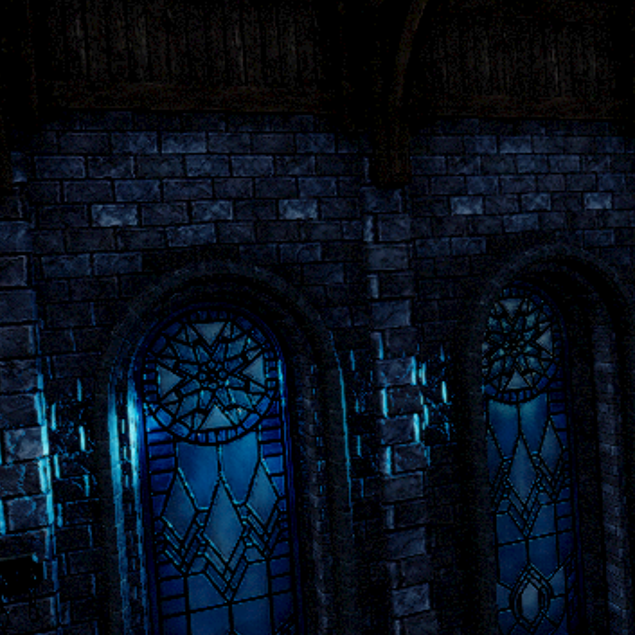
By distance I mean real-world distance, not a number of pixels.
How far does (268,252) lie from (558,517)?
4070 mm

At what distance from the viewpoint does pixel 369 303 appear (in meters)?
4.84

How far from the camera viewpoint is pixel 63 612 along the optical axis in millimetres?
4145

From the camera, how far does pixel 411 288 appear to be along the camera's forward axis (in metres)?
4.93

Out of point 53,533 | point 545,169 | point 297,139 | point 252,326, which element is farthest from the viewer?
point 545,169

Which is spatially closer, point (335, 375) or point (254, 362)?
point (335, 375)

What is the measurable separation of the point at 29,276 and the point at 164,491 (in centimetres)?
205

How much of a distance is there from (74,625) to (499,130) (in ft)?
17.5

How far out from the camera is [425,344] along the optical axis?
5.06m

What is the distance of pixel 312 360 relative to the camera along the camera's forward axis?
467cm

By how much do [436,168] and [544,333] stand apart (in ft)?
6.94

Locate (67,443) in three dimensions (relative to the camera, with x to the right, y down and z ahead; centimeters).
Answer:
(-183, 91, 413)

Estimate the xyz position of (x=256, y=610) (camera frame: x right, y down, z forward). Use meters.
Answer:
(-0.54, 2.53, 5.02)

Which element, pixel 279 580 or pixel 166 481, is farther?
pixel 279 580

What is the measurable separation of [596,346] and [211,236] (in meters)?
3.88

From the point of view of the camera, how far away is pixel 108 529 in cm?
397

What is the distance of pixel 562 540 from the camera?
6.04 meters

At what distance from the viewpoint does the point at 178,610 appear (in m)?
4.80

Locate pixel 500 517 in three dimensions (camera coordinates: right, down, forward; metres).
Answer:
(1.79, 1.96, 5.80)

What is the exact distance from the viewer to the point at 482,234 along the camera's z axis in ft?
17.2

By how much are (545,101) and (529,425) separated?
10.2ft

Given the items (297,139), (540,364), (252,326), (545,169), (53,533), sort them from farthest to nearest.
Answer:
(540,364), (545,169), (252,326), (297,139), (53,533)
